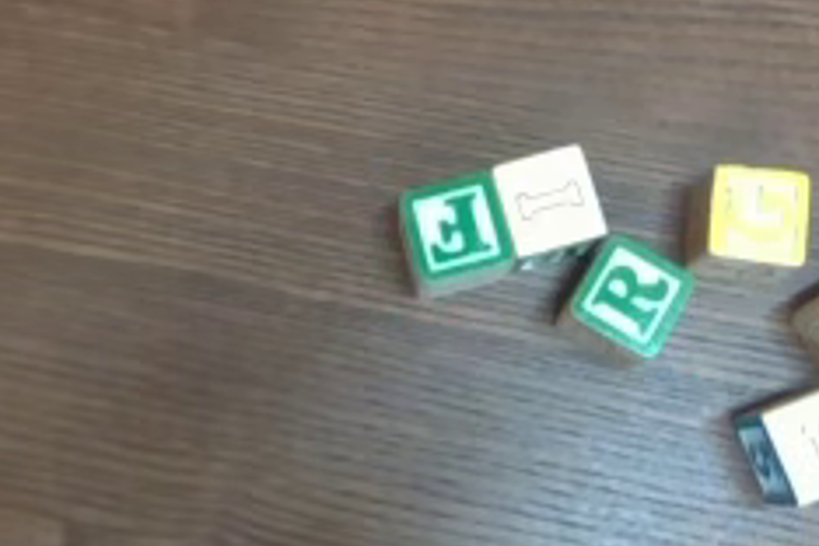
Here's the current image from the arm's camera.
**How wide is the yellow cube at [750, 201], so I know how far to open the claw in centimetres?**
3.5

